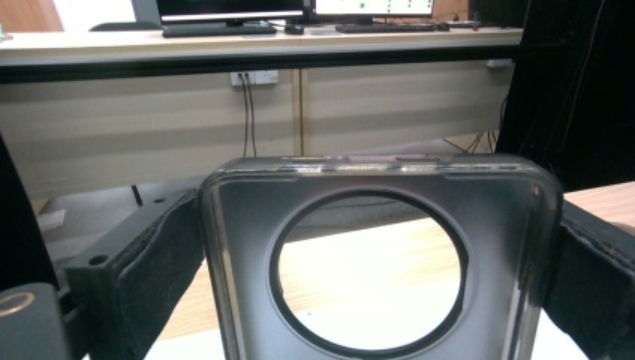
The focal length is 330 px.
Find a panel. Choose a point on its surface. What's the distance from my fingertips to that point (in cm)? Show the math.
Where the fingertips would meet: pixel (345, 201), depth ≈ 11.4 cm
Panel: pixel (238, 248), depth ≈ 8.0 cm
Ahead = object depth − fingertip depth = 8.0 − 11.4 = -3.4 cm
Right of the fingertips ≈ -2.9 cm
Down from the fingertips ≈ 0.9 cm
Total distance = √(ahead² + right² + down²) = √((-3.4)² + (-2.9)² + 0.9²) = 4.6 cm
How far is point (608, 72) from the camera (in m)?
1.130
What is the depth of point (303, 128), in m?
1.395
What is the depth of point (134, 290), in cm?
6.2
